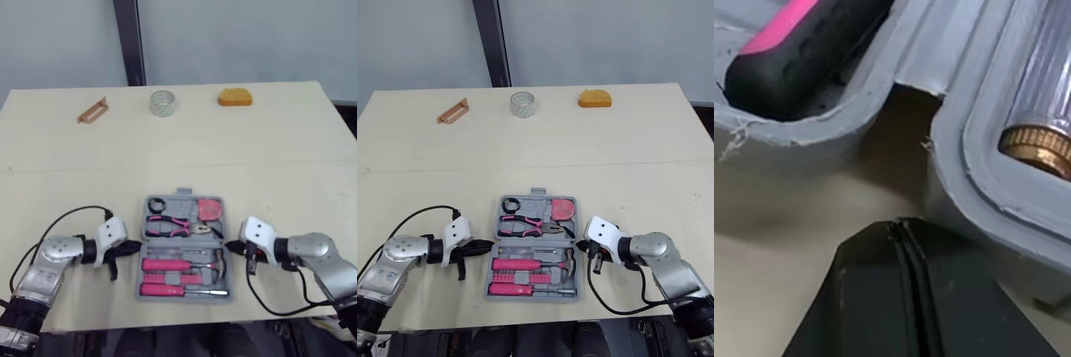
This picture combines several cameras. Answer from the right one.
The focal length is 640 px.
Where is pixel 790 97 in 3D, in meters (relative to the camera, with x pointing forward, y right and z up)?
(0.092, -0.015, 0.012)

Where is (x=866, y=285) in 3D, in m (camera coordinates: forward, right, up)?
(0.076, -0.003, -0.013)

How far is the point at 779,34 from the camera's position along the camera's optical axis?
0.093 meters

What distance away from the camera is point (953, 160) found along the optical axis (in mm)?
85

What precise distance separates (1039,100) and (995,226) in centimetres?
2.6

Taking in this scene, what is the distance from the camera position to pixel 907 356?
0.214 feet

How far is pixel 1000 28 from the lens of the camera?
3.96 inches

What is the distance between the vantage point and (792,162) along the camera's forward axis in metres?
0.089

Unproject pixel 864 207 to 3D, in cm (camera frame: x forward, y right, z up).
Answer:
(10.0, -0.5, -0.5)

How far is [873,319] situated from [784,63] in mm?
41

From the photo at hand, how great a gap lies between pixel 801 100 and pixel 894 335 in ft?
0.135

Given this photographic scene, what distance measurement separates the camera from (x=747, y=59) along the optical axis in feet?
0.297

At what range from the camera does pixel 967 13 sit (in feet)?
0.333

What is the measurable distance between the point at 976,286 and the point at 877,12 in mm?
50

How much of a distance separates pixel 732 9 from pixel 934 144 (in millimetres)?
47

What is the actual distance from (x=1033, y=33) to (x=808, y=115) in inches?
1.50

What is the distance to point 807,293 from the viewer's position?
3.68 inches

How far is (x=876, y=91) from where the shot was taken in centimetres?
9.1
